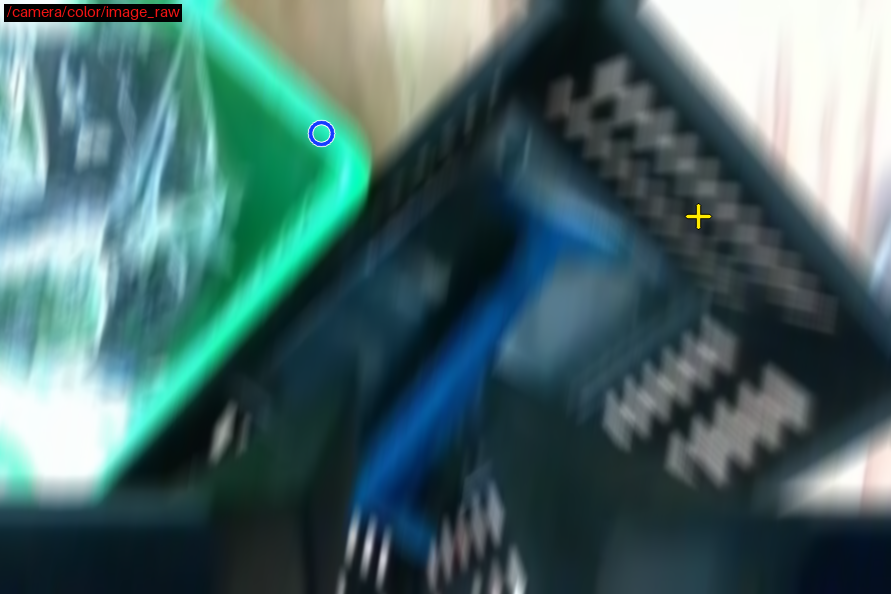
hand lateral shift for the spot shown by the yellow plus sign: Right 0.064m.
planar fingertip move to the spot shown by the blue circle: Left 0.019m, up 0.051m.
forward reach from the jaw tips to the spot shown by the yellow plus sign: 0.024m.
